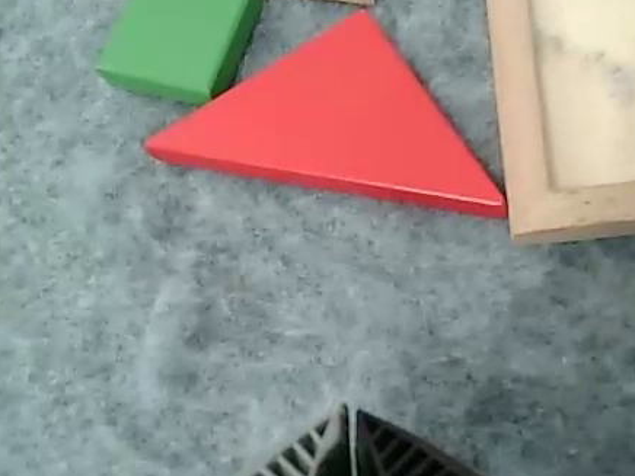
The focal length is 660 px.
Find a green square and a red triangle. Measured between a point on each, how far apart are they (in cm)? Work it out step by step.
Green square: at (179, 37), depth ≈ 16.7 cm
Red triangle: at (338, 117), depth ≈ 16.2 cm
Gap across the image ≈ 4.6 cm
Depth gap = 16.7 − 16.2 = 0.5 cm
Straight-line distance = √(gap across the image² + depth gap²) = √(4.6² + 0.5²) = 4.6 cm
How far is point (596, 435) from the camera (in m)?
0.141
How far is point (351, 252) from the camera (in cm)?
15.7
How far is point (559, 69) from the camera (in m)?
0.159
